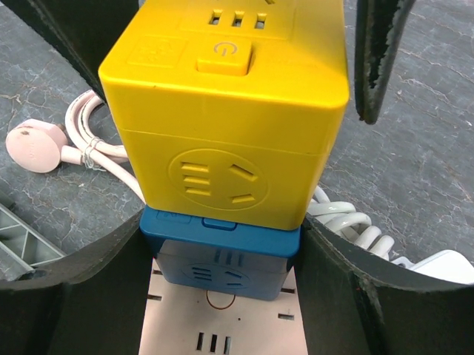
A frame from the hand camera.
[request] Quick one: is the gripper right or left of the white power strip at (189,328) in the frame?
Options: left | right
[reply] right
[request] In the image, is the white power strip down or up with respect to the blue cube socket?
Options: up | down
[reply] down
